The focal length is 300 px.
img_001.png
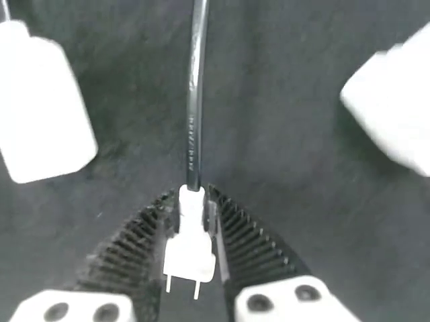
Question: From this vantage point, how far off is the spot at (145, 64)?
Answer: 0.132 meters.

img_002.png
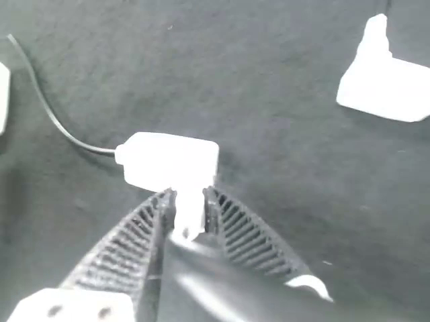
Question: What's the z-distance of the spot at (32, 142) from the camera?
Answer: 0.205 meters.

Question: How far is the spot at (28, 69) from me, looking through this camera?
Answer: 0.222 meters.

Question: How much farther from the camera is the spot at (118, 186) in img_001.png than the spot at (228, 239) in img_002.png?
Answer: 0.052 meters.

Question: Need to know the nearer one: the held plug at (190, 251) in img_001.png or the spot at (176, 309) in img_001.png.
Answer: The held plug at (190, 251) in img_001.png.

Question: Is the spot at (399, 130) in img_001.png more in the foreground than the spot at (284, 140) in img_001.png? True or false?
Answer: True.

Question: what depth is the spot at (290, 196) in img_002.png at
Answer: 0.180 meters.

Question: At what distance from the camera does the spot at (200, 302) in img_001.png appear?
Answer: 0.178 meters.

